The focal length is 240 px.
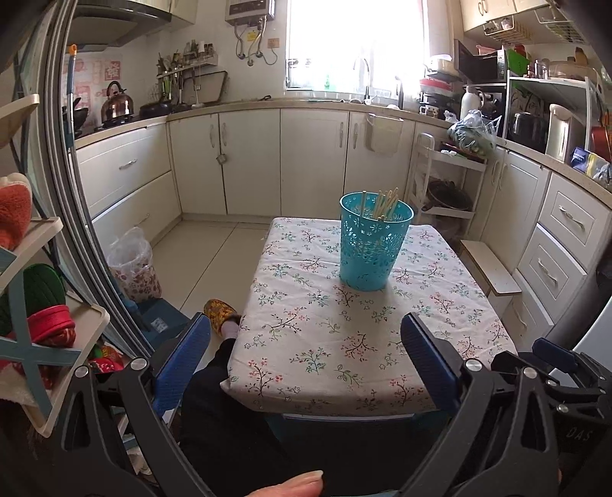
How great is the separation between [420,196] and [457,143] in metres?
0.35

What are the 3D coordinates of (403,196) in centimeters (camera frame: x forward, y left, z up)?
(128.8, -58.7, 30.7)

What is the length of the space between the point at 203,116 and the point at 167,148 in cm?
33.0

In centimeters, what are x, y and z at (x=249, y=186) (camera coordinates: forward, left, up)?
(137.0, 33.5, 37.5)

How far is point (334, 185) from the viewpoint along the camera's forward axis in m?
1.31

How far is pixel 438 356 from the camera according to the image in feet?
0.23

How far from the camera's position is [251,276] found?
1.12m

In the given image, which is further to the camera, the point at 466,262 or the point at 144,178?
the point at 144,178

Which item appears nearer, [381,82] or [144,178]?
[144,178]

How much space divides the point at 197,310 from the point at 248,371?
73.9 centimetres

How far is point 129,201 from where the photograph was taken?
0.98m

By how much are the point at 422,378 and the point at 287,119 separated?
1.30 metres

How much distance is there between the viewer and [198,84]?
53.20 inches

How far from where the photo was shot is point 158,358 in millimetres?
70

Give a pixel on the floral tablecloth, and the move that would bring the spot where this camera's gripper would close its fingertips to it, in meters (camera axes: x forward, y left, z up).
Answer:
(344, 336), offset (0.217, -0.063, -0.104)

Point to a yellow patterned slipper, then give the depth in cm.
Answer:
(218,308), 80.8 cm

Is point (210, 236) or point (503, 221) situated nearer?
point (503, 221)

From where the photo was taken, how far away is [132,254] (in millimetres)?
784

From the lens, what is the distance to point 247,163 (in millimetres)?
1289

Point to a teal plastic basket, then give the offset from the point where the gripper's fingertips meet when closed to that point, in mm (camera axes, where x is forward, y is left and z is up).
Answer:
(372,248), offset (248, -113, 34)
